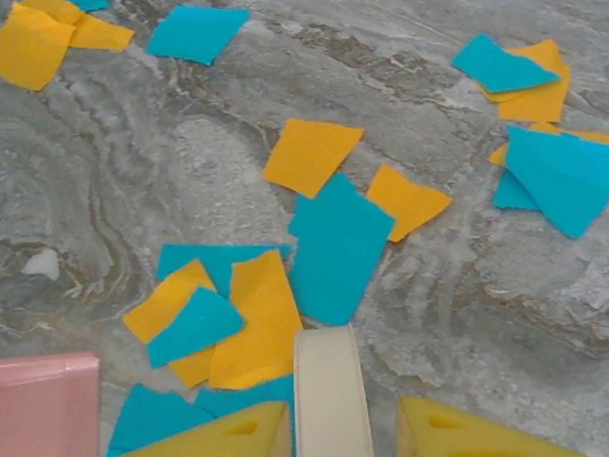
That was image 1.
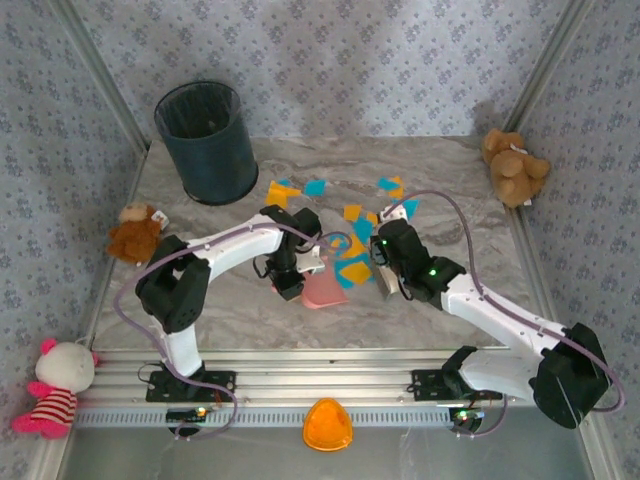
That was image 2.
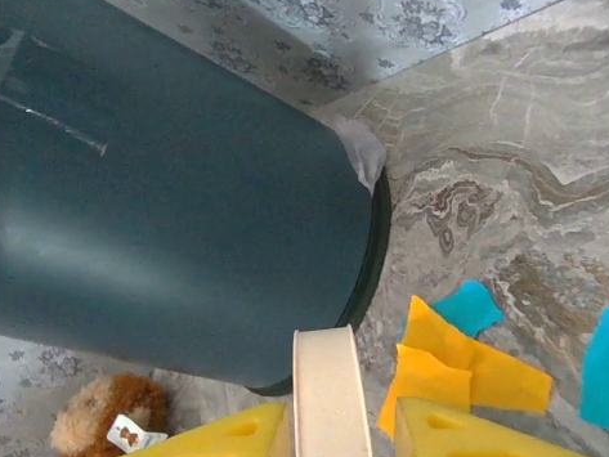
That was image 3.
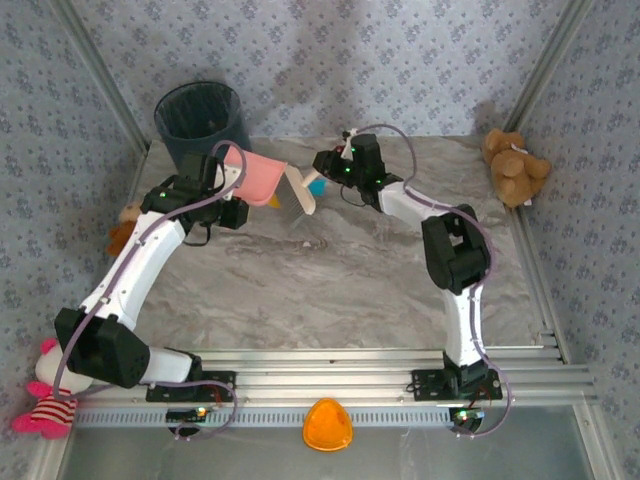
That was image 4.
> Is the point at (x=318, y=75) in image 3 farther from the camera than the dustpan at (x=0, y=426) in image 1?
Yes.
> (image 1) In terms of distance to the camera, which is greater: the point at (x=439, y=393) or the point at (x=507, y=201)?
point at (x=507, y=201)
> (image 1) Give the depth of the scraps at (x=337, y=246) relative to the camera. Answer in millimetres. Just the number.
286
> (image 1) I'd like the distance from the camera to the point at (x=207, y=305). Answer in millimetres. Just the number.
272
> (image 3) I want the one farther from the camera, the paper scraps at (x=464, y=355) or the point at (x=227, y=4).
point at (x=227, y=4)
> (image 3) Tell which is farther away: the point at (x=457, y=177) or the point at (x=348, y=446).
point at (x=457, y=177)
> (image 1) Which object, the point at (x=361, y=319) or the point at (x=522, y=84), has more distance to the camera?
point at (x=522, y=84)
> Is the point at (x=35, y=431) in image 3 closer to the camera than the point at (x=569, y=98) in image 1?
No.
